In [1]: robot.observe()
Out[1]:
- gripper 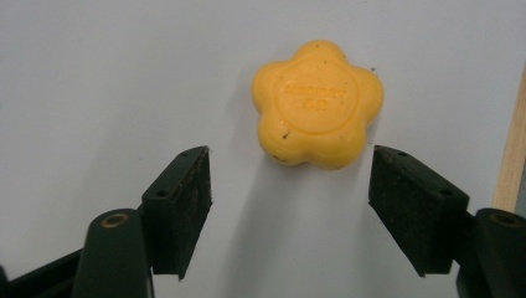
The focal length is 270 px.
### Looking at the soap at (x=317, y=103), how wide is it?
about 5.9 cm

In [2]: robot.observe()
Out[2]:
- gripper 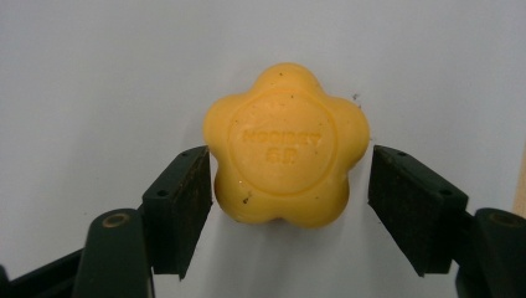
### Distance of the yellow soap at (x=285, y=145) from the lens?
about 9.5 cm

